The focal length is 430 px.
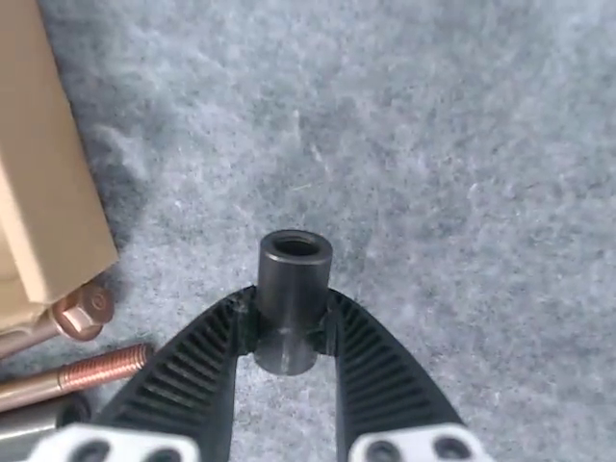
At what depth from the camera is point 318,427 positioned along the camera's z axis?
15.5 cm

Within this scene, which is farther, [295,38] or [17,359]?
[17,359]

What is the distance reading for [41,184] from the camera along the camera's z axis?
0.367 ft

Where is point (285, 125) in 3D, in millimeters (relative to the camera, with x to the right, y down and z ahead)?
(-10, -33, 135)

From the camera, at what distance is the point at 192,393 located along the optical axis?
8.8 cm

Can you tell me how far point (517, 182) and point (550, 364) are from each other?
6.3 cm

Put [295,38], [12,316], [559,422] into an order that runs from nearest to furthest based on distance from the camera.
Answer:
[12,316] < [295,38] < [559,422]

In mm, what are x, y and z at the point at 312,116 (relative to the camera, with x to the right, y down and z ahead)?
(-2, -35, 134)

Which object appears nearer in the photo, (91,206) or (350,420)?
(350,420)

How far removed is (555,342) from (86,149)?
166mm

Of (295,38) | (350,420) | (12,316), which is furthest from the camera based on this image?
(295,38)

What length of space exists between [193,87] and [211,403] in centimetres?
9.4

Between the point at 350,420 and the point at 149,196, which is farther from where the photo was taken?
the point at 149,196

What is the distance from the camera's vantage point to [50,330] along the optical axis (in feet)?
0.461

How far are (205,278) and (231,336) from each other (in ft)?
0.151

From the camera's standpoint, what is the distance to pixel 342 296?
121mm

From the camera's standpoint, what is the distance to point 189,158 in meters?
0.139

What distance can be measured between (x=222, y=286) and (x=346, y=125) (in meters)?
0.067

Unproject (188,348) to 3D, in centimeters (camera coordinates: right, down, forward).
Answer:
(-3.0, 2.7, 9.9)

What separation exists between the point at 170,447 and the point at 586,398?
0.139 meters

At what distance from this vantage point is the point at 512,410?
0.492 ft

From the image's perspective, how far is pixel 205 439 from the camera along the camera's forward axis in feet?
0.260

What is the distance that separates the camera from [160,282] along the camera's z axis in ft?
0.487
